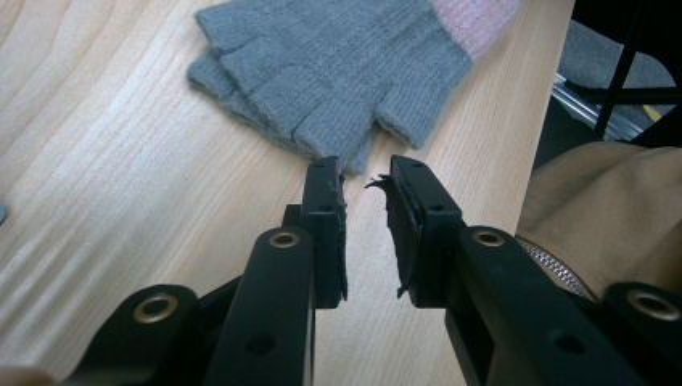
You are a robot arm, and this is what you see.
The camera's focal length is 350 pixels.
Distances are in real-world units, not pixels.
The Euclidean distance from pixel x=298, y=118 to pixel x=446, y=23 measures 111mm.
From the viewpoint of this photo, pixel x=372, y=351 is 148mm away.
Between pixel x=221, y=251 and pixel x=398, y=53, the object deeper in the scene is pixel x=398, y=53.
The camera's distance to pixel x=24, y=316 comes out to 121mm.
